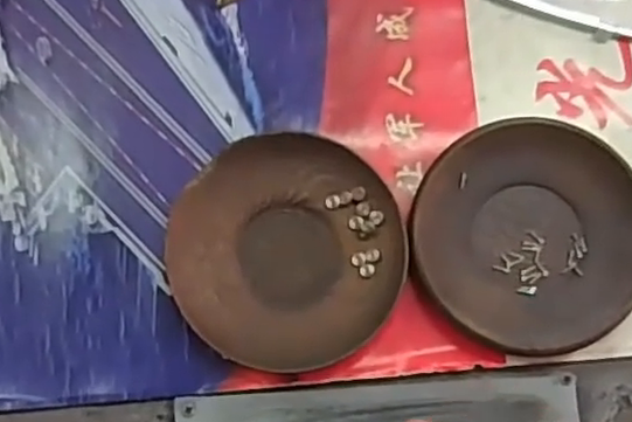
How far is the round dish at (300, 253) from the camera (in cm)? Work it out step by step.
Opposite edges: (164, 253), (407, 253)
Physical size ≈ 12.2 cm
Size in the image = 407 − 164 = 243 px
Focal length ≈ 740 px
Distance from the camera = focal length × physical size / size in the image = 740 × 12.2 / 243 = 37.2 cm
